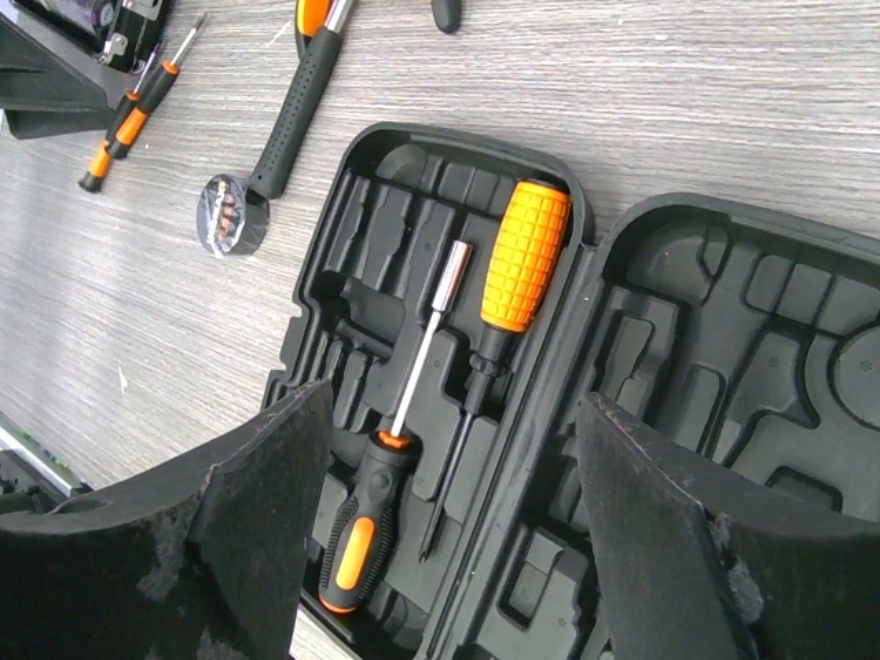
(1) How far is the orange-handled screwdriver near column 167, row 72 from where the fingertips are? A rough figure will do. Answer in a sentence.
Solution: The fingertips are 422 millimeters from the orange-handled screwdriver near column 167, row 72.
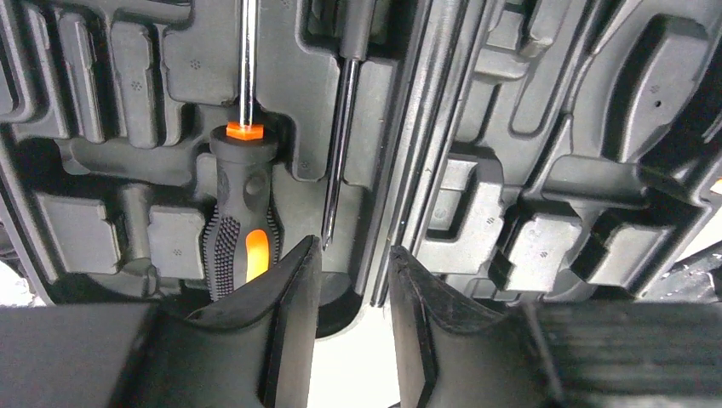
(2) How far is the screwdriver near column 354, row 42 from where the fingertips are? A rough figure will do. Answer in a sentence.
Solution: The fingertips are 78 millimeters from the screwdriver near column 354, row 42.
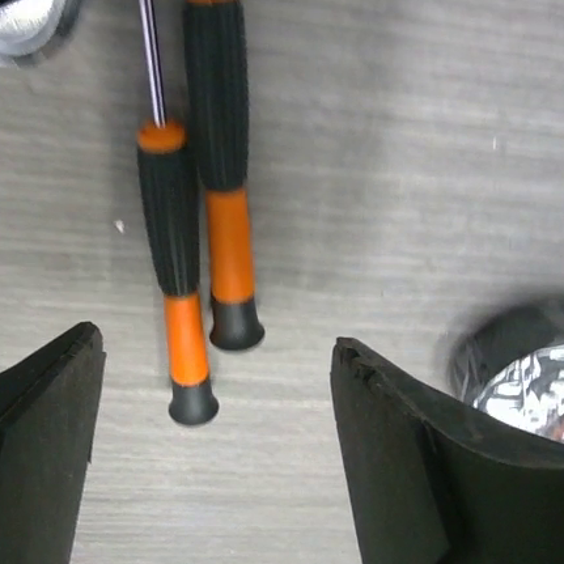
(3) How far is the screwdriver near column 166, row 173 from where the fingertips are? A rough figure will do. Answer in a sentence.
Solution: The fingertips are 47 millimeters from the screwdriver near column 166, row 173.
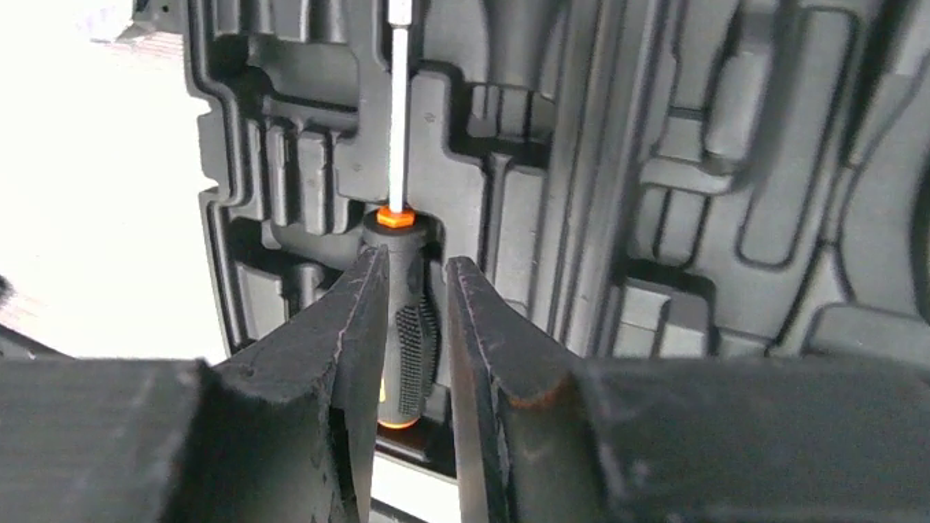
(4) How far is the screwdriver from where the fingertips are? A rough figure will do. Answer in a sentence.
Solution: The fingertips are 65 millimeters from the screwdriver.
